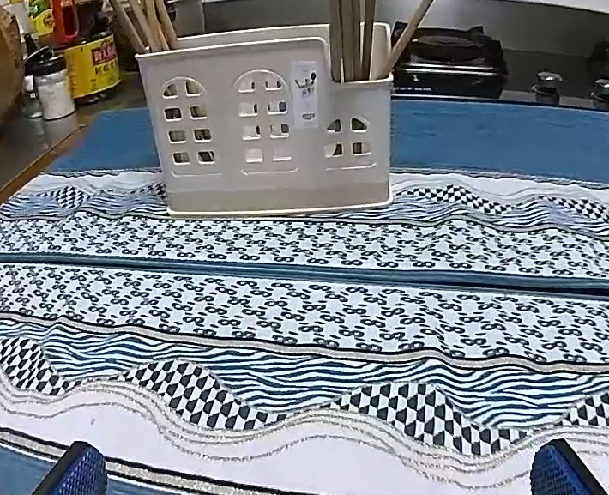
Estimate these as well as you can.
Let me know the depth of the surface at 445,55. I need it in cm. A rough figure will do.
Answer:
89cm
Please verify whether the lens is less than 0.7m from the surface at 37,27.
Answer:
Nope
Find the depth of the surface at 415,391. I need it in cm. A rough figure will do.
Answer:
27cm
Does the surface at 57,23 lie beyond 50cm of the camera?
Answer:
Yep
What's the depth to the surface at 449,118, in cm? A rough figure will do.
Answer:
57cm
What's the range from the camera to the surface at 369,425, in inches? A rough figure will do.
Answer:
10in
